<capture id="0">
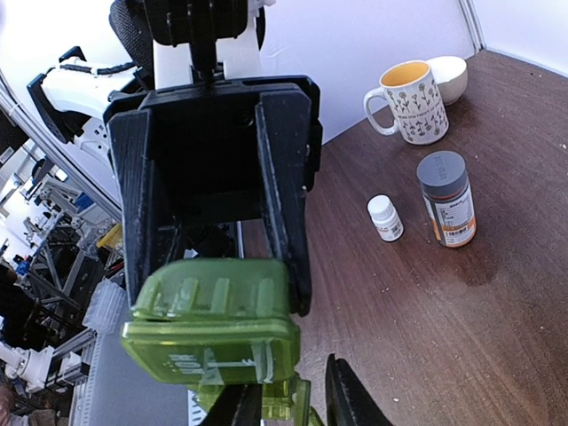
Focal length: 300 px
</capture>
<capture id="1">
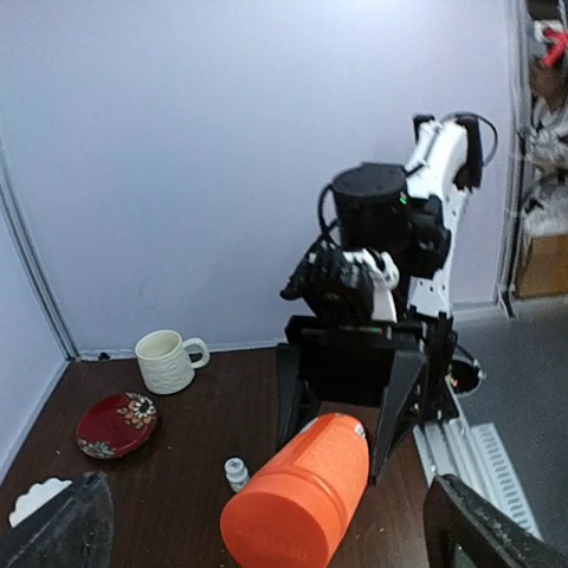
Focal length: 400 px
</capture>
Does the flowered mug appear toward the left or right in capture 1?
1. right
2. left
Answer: 2
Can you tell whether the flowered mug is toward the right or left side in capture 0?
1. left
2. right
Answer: 2
